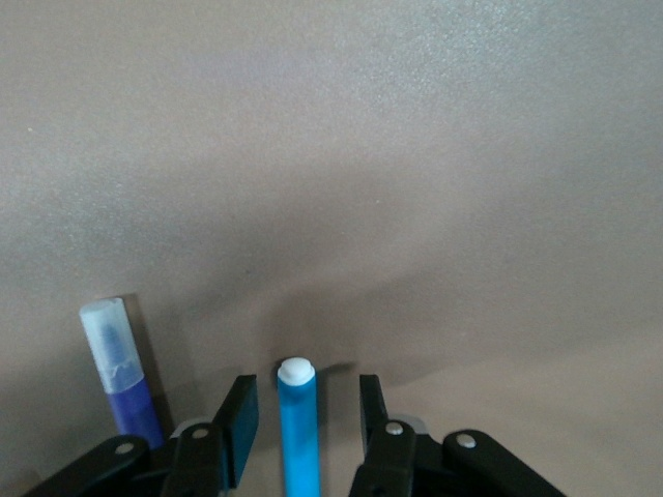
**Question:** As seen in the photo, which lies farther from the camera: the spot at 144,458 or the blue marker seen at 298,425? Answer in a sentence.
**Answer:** Given the spot at 144,458 and the blue marker seen at 298,425, the farther one from the lens is the blue marker seen at 298,425.

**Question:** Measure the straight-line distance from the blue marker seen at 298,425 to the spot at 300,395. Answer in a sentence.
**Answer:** The 3D distance between the blue marker seen at 298,425 and the spot at 300,395 comes to 1.5 cm.

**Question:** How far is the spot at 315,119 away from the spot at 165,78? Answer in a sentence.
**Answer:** Measured point to point, the spot at 315,119 and the spot at 165,78 are 5.5 cm apart.

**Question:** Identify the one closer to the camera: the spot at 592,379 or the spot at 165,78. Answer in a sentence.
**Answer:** Comparing how far the spot at 592,379 and the spot at 165,78 are from the camera, the nearer is the spot at 165,78.

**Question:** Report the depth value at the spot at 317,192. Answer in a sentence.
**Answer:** Along the camera's viewing axis, the spot at 317,192 is 15.3 cm out.

